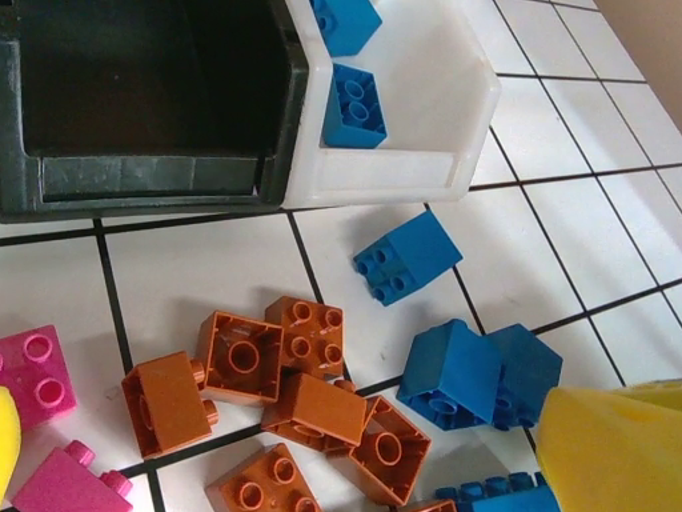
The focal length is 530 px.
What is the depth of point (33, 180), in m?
0.19
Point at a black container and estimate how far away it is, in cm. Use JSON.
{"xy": [148, 64], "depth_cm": 28.4}
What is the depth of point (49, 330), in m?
0.19
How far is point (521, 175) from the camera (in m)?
0.39
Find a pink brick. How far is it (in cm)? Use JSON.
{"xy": [24, 362], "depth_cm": 18.2}
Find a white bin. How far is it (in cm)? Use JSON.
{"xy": [436, 79], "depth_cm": 30.7}
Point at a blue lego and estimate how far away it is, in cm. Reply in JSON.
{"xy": [346, 18], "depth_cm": 32.5}
